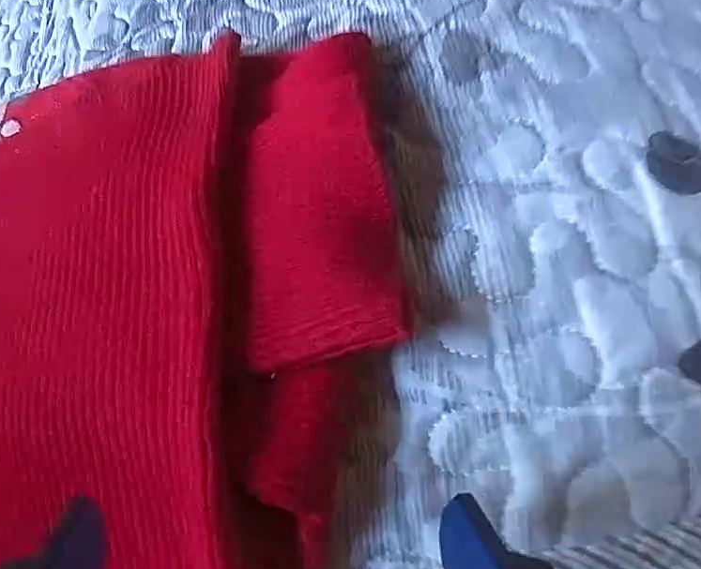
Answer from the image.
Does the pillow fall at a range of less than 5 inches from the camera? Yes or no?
I don't see the pillow anywhere in the frame.
Which is nearer in depth, the spot at (467,6) or the spot at (369,321)? Answer in a sentence.
Of the spot at (369,321) and the spot at (467,6), the one nearer the lens is the spot at (369,321).
Is a folded sleeve visible? Yes or no?
yes
